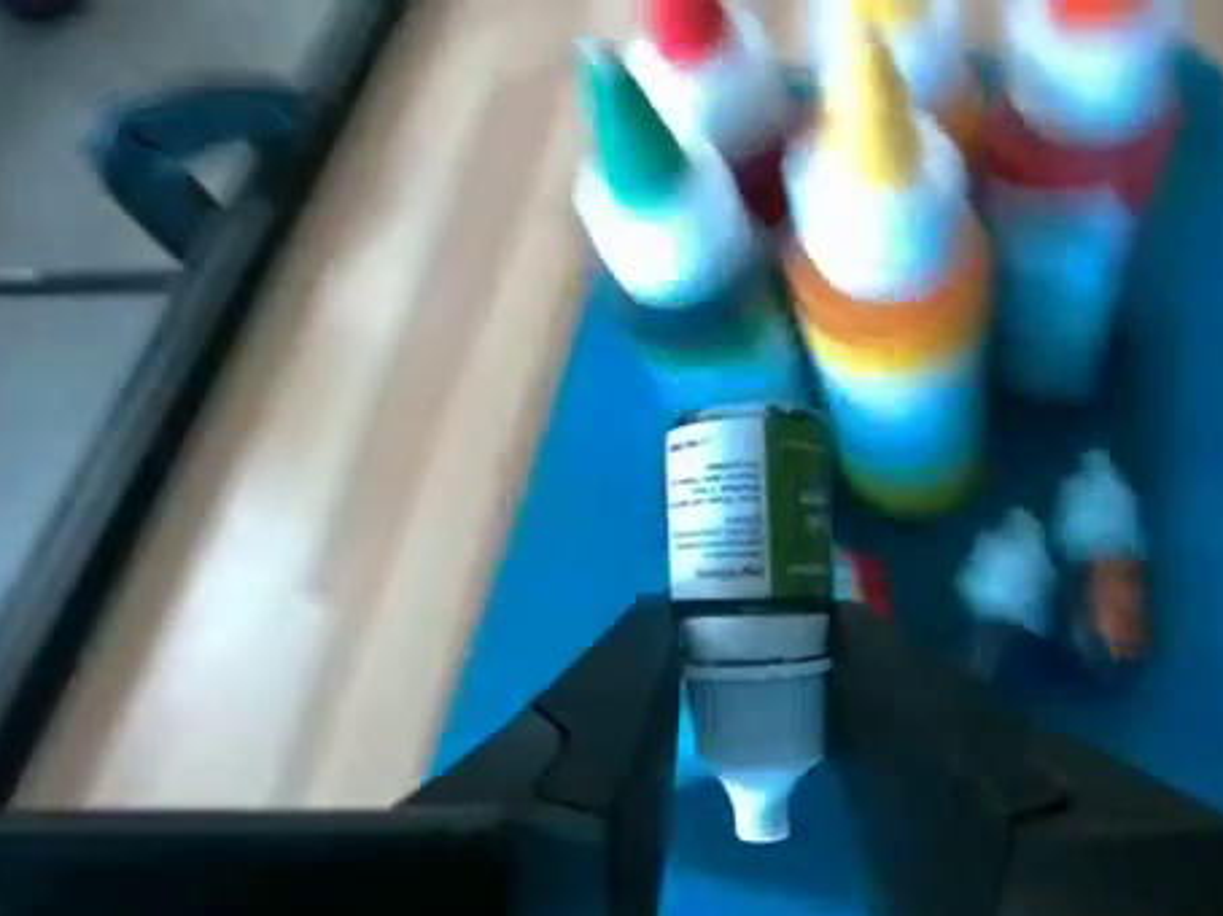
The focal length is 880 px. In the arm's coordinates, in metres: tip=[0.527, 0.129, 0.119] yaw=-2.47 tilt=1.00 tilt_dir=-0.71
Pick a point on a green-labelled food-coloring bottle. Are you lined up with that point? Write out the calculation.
Green-labelled food-coloring bottle: at (750, 513)
Spot straight below the gripper: (765, 644)
Gap right in the picture ≈ 0.003 m
Gap up in the picture ≈ 0.007 m
Picture right, in the arm's axes = (cos(yaw), sin(yaw)) = (cos(-2.47), sin(-2.47)) = (-0.783, -0.622)
Picture up, in the arm's axes = (-sin(yaw), cos(yaw)) = (0.622, -0.783)
Move = gap right × picture right + gap up × picture up = 0.003 × (-0.783, -0.622) + 0.007 × (0.622, -0.783) = (0.002, -0.007) m
Goal = tip + move = (0.527, 0.129) + (0.002, -0.007) = (0.529, 0.122) m
Length of the move = √(0.002² + (-0.007)²) = 0.007 m
Lined up (within 0.02 m)? 0.007 < 0.02, so yes
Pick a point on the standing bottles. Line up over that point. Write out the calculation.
Standing bottles: at (898, 297)
Spot straight below the gripper: (765, 644)
Gap right in the picture ≈ 0.025 m
Gap up in the picture ≈ 0.066 m
Picture right, in the arm's axes = (cos(yaw), sin(yaw)) = (cos(-2.47), sin(-2.47)) = (-0.783, -0.622)
Picture up, in the arm's axes = (-sin(yaw), cos(yaw)) = (0.622, -0.783)
Move = gap right × picture right + gap up × picture up = 0.025 × (-0.783, -0.622) + 0.066 × (0.622, -0.783) = (0.021, -0.067) m
Goal = tip + move = (0.527, 0.129) + (0.021, -0.067) = (0.548, 0.062) m
Length of the move = √(0.021² + (-0.067)²) = 0.070 m
Lined up already (within 0.02 m)? 0.070 ≥ 0.02, so no
